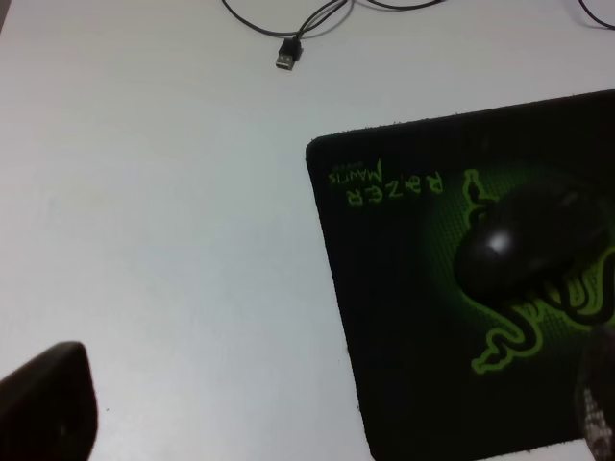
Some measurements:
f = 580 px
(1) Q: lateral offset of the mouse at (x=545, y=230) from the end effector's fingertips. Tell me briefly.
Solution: About 5.6 in right, I think.
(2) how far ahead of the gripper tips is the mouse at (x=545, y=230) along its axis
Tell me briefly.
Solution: Approx. 9.1 in.
